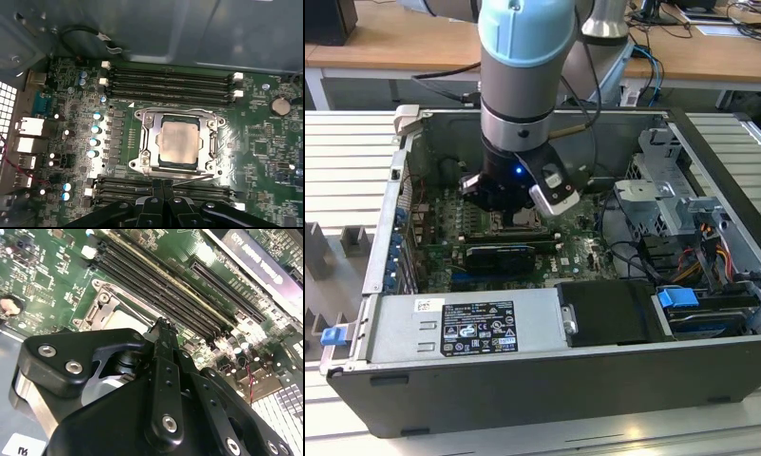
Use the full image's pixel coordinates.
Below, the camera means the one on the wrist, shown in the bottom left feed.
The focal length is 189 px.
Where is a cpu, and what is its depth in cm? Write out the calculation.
Pixel: (124, 321)
Edge pixels: (109, 319), (143, 324)
Size in pixels = √((143 − 109)² + (324 − 319)²) = 34 px
Actual size ≈ 3.6 cm
Distance from the camera = focal length × actual size / size in pixels = 189 × 3.6 / 34 = 20.0 cm
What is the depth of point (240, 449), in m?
0.064
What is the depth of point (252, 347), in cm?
20.7
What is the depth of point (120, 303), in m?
0.182
